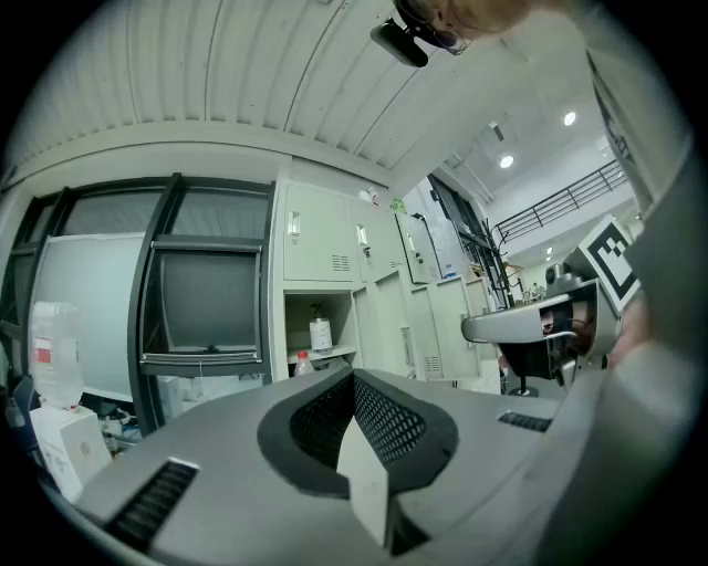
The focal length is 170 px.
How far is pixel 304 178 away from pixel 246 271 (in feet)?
2.93

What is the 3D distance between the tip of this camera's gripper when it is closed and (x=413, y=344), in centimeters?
28.6

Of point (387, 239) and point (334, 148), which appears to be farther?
point (334, 148)

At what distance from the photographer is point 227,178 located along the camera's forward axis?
3.750 ft

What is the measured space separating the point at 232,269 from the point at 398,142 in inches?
75.55

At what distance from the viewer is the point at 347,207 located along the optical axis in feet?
2.36

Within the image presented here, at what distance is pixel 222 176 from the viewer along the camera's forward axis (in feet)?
3.63

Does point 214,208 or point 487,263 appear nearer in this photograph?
point 214,208

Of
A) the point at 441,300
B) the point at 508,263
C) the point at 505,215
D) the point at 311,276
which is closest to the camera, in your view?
the point at 311,276

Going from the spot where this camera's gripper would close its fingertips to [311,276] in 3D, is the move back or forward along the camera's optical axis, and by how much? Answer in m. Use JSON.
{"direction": "forward", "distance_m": 0.430}

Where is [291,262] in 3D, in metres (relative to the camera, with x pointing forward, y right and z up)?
(0.519, -0.204, 0.067)

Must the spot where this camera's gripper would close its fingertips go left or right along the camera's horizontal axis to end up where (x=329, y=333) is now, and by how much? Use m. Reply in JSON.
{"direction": "left", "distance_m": 0.096}

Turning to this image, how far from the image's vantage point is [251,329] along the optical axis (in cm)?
109.7

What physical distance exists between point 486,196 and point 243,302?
7.25 metres

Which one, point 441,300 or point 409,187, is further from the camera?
point 409,187

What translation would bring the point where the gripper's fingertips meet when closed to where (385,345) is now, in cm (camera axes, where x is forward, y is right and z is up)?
(33.5, 7.9, -12.1)

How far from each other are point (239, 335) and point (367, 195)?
1271mm

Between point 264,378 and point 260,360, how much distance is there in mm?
120

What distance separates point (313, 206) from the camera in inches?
24.77

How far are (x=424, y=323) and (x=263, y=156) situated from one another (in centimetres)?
165.3

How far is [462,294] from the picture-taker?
58.8 centimetres

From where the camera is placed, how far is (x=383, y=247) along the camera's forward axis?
2.471 feet

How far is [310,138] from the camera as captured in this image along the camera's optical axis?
1238 mm

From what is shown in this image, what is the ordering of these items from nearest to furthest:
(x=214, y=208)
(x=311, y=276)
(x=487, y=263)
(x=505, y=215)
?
(x=311, y=276) < (x=214, y=208) < (x=487, y=263) < (x=505, y=215)

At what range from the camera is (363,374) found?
97 mm

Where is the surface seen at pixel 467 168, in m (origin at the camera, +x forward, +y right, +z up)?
(3.660, 3.211, 3.269)

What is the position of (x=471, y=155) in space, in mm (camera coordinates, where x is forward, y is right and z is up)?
(3250, 3127, 3418)
